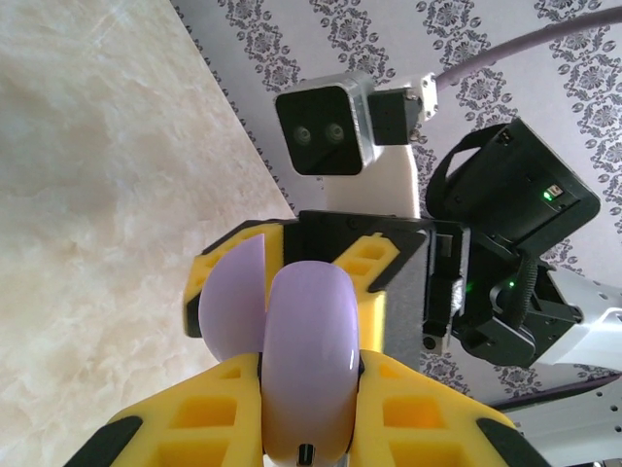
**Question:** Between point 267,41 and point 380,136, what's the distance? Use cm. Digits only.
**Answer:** 55.0

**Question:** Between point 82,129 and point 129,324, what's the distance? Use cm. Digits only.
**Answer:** 17.6

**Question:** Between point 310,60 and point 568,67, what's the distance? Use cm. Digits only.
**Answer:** 37.9

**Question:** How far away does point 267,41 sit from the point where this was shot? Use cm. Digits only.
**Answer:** 63.2

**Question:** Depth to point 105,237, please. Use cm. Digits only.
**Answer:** 31.2

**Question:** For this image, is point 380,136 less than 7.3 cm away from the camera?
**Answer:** no

